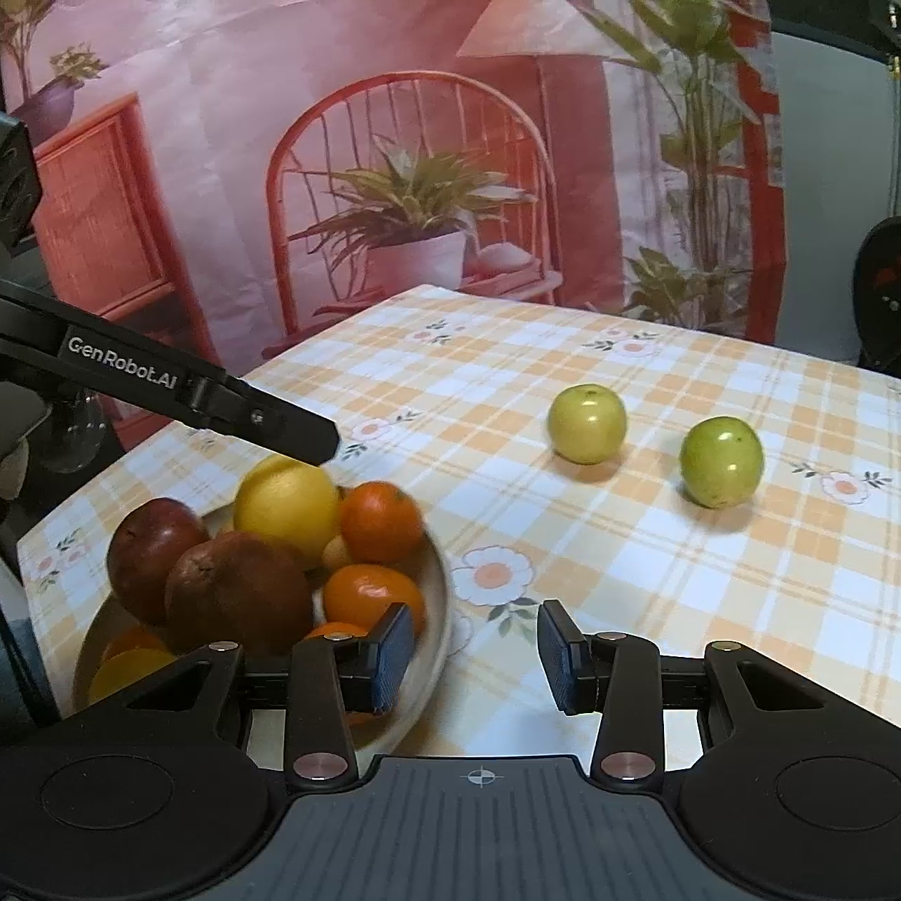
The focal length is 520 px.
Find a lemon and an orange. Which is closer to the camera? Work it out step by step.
Lemon: at (131, 666), depth ~ 15.7 cm
Orange: at (380, 517), depth ~ 21.8 cm
Depths: 15.7 < 21.8
Answer: lemon
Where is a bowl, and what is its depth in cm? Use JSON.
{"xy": [384, 732], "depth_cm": 17.7}
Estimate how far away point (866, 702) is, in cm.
15.1
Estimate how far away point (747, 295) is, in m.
0.855
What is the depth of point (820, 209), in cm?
104.1
